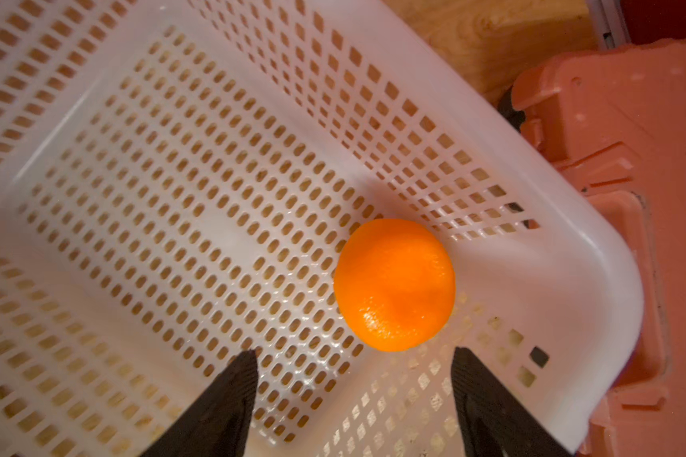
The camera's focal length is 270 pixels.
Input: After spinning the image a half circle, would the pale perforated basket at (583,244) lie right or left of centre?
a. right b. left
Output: b
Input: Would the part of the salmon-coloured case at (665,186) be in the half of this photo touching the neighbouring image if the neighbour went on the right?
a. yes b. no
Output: a
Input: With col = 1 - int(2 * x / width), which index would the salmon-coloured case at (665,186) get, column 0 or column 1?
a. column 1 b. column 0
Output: b
